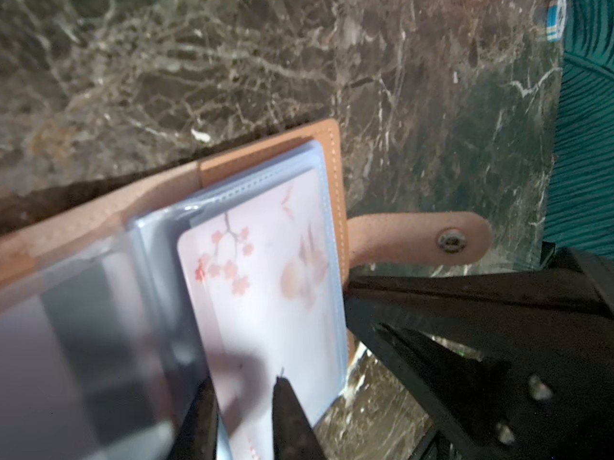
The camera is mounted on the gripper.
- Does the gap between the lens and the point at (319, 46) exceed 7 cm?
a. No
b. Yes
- b
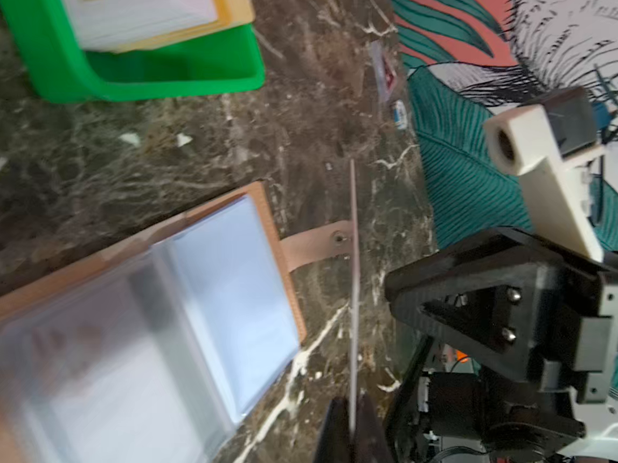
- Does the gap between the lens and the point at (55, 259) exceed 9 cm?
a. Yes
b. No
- a
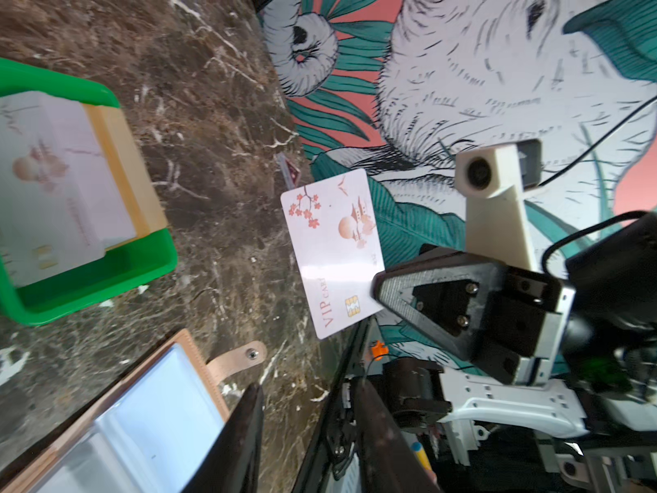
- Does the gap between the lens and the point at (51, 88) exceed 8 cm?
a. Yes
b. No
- a
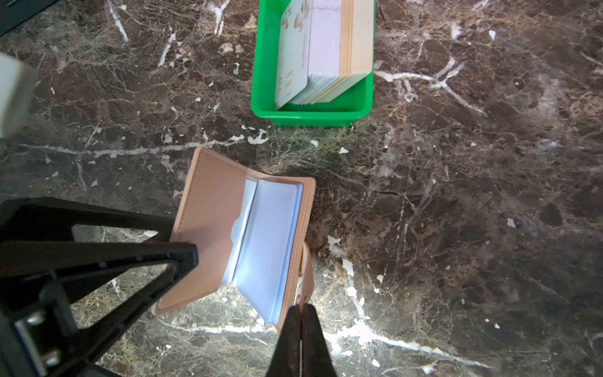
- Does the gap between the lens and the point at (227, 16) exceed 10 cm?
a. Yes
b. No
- a
